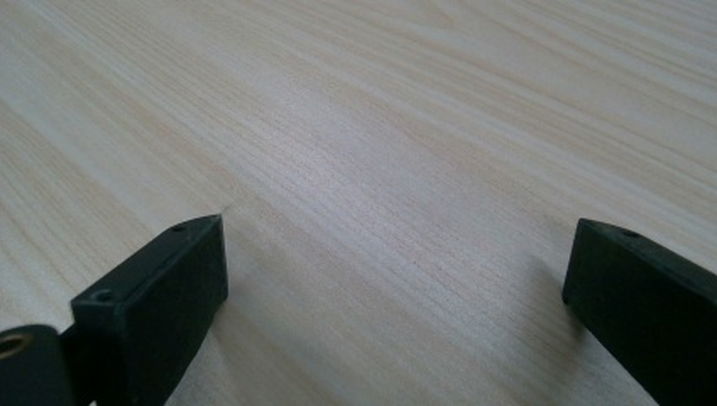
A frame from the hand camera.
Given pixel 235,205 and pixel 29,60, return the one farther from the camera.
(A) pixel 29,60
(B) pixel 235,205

A

